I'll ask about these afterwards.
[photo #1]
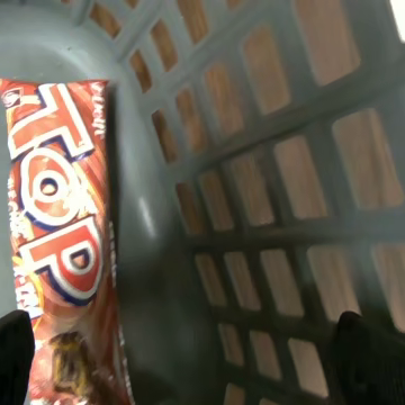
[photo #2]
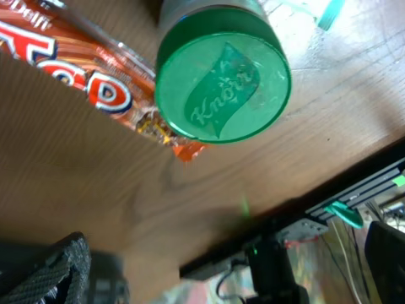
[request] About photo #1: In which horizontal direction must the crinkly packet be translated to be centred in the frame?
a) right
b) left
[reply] a
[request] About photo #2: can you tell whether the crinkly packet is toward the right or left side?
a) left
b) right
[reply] a
